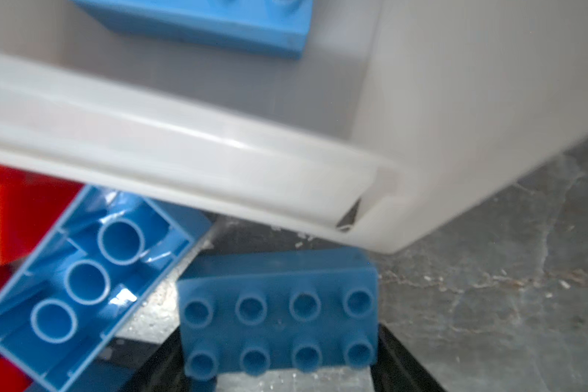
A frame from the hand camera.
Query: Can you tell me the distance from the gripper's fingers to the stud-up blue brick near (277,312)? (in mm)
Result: About 25mm.
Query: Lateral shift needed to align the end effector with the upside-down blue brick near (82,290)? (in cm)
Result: About 6.0cm left, I think.
